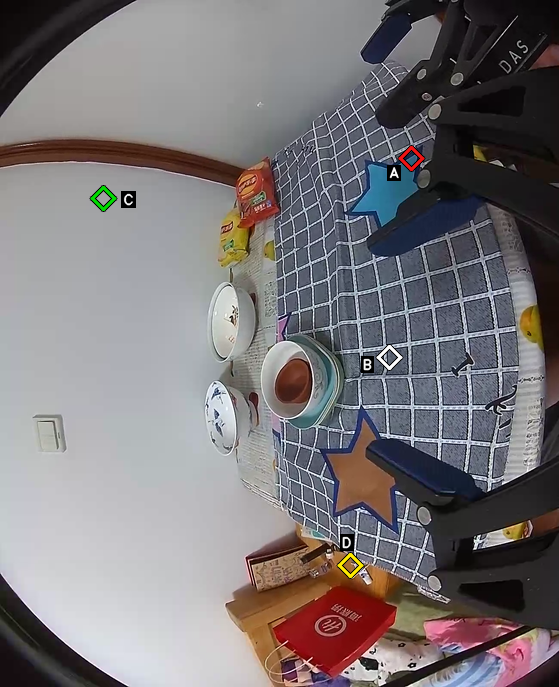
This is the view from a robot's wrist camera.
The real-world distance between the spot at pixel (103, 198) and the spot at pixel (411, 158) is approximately 79.1 centimetres.
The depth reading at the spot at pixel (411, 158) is 30.2 centimetres.
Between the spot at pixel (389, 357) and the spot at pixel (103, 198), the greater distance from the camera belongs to the spot at pixel (103, 198).
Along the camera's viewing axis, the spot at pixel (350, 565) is 56.6 centimetres out.
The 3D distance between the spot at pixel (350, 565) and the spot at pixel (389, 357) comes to 66.2 centimetres.
